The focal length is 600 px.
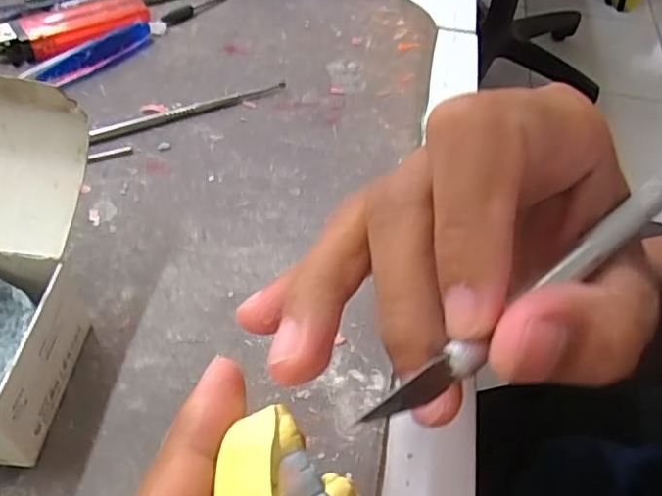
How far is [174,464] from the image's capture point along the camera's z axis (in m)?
0.12

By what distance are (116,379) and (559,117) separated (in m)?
0.16

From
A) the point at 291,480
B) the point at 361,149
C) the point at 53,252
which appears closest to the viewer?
the point at 291,480

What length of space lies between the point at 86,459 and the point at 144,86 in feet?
0.61

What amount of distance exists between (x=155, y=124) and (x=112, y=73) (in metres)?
0.05

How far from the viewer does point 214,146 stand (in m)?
0.28

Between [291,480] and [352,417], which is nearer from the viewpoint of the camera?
[291,480]

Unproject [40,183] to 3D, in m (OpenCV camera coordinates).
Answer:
(-0.095, -0.021, 0.198)

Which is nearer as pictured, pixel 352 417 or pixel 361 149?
pixel 352 417

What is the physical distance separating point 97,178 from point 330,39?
152 millimetres

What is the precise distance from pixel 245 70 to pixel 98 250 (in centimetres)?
13.1

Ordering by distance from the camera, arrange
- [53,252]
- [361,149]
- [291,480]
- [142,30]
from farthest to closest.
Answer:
[142,30] → [361,149] → [53,252] → [291,480]

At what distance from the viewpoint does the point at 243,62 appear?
0.32m

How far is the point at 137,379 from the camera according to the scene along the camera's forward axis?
201 millimetres

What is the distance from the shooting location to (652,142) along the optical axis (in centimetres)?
148.3

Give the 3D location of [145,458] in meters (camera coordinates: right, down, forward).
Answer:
(-0.058, 0.066, 0.184)

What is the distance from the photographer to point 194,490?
113 millimetres

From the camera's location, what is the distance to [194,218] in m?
0.25

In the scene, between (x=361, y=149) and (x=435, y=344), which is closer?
(x=435, y=344)

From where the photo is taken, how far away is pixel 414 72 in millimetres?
320

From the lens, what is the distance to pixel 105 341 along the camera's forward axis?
0.21 m

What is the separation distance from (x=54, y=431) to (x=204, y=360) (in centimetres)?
5.2

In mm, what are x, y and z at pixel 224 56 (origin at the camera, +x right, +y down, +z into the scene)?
(-56, -100, 321)
